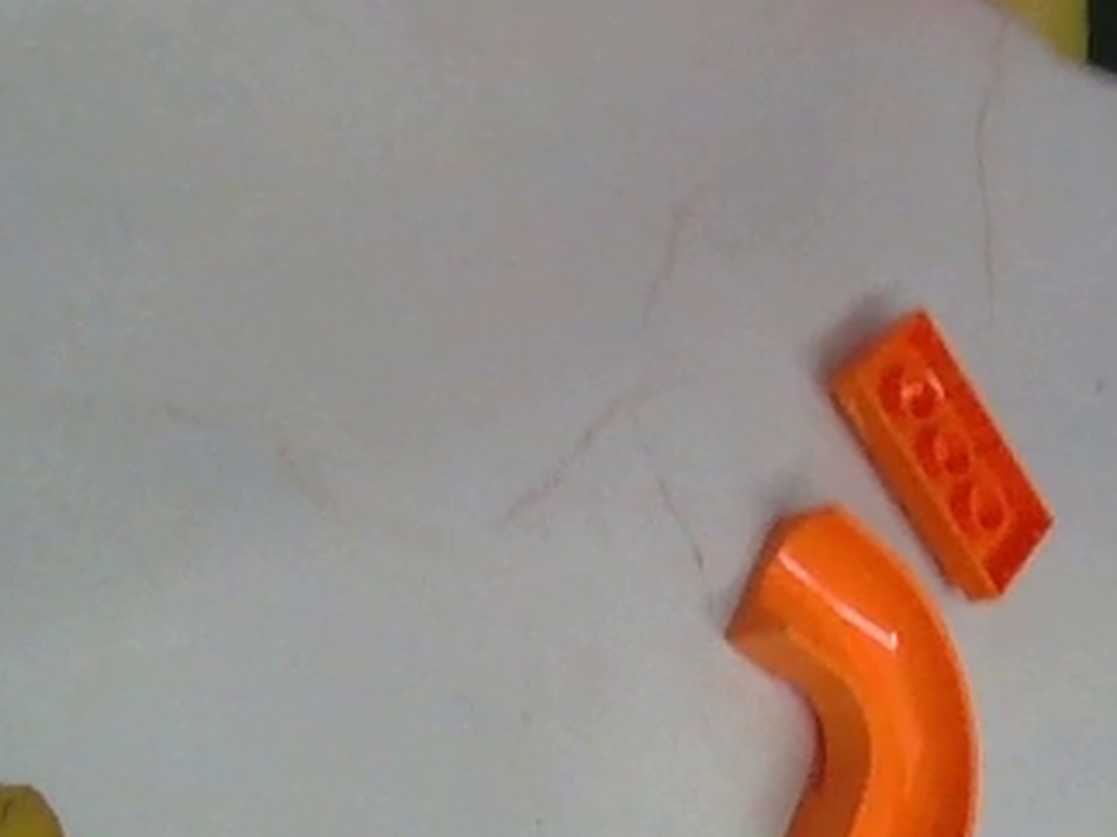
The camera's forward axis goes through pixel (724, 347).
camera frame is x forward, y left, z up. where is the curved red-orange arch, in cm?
(27.9, -2.3, -5.5)

